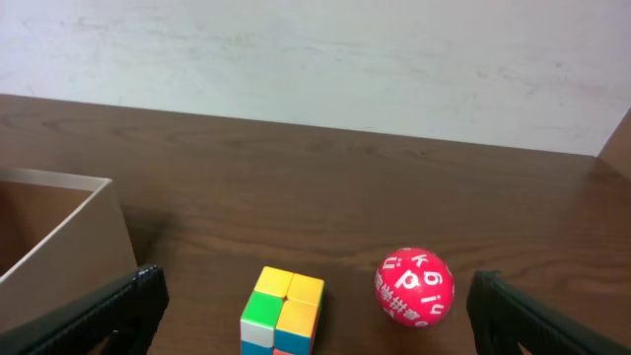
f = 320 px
To make the red lettered ball's bounding box enclose the colour cube located at (279, 319) as well, do you extend it on the right or left side?
A) left
B) right
A) left
If the colour cube located at (279, 319) had been mistakenly moved to exactly where the red lettered ball is, which way would it need to go back in the image, left or right?
A) left
B) right
A) left
